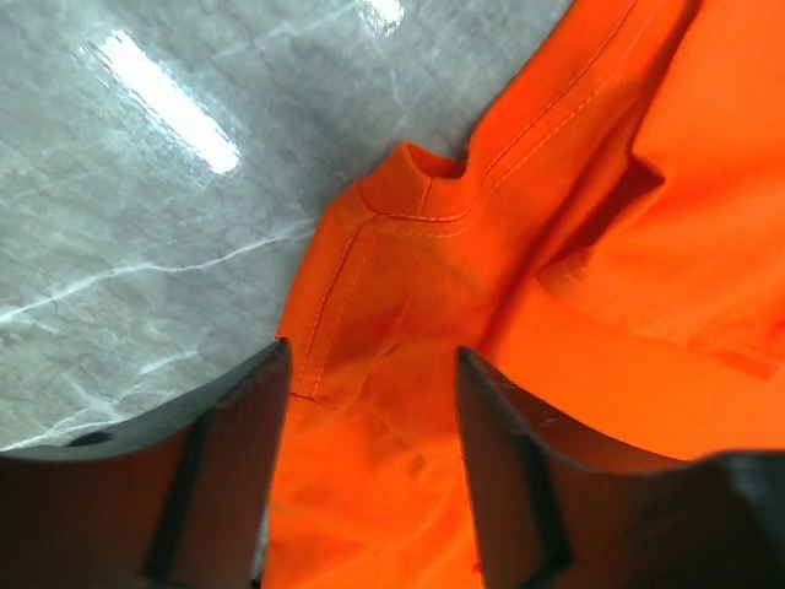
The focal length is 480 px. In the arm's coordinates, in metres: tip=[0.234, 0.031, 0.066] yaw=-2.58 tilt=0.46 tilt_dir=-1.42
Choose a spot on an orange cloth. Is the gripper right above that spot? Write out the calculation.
Orange cloth: at (601, 248)
Spot straight below the gripper: (353, 288)
Gap right in the picture: about 0.096 m
Gap up in the picture: about 0.018 m
Picture right, in the arm's axes = (cos(yaw), sin(yaw)) = (cos(-2.58), sin(-2.58)) = (-0.846, -0.533)
Picture up, in the arm's axes = (-sin(yaw), cos(yaw)) = (0.533, -0.846)
Move = gap right * picture right + gap up * picture up = 0.096 * (-0.846, -0.533) + 0.018 * (0.533, -0.846) = (-0.072, -0.066) m
Goal = tip + move = (0.234, 0.031) + (-0.072, -0.066) = (0.162, -0.035) m
Length of the move = sqrt((-0.072)^2 + (-0.066)^2) = 0.098 m
Lined up (within 0.02 m)? 0.098 >= 0.02, so no
